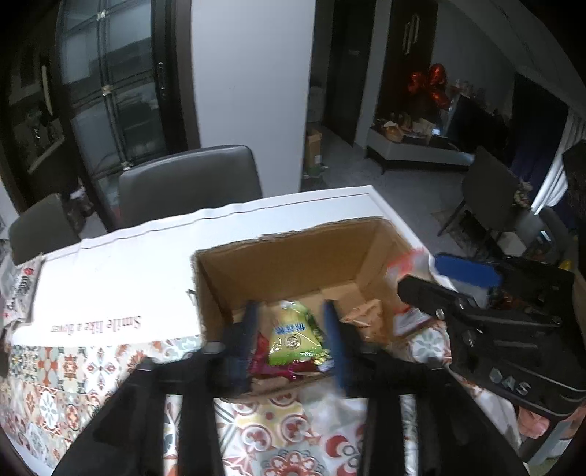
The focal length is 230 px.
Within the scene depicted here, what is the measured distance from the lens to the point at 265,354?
0.260 meters

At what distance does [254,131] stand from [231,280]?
1.088 metres

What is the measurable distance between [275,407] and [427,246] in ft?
5.344

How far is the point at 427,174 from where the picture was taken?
2283 millimetres

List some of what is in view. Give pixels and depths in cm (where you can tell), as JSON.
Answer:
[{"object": "patterned tile runner", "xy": [73, 366]}, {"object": "green snack packet", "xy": [295, 337]}, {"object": "open cardboard box", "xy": [293, 264], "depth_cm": 28.0}, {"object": "tan packet", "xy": [363, 311], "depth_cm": 30.1}]

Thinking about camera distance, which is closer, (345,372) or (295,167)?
(345,372)

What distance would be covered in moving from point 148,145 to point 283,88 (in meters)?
0.828

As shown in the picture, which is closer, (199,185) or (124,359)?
(124,359)

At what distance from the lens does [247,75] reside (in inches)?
33.33

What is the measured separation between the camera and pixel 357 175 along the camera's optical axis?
6.753 ft

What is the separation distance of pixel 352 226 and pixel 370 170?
2197mm

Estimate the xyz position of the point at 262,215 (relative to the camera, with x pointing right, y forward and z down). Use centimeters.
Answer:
(-6.3, 49.2, -7.4)

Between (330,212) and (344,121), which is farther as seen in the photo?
(344,121)

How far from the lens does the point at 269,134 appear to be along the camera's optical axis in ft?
3.765

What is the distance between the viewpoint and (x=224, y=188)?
52.2cm

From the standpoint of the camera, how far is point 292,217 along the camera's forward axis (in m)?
0.491

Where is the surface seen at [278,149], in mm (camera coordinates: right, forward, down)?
(-72, 1240, -585)

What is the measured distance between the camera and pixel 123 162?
1012 mm
